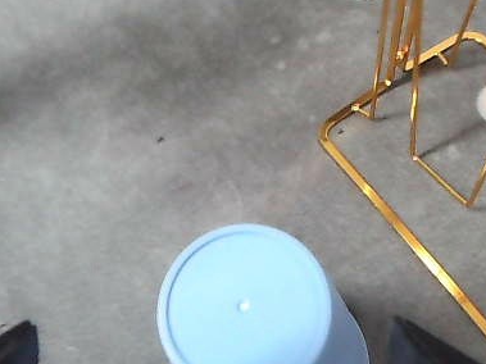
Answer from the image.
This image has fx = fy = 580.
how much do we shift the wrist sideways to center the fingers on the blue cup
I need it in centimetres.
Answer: right 1.4cm
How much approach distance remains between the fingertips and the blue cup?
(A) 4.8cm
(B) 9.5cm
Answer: A
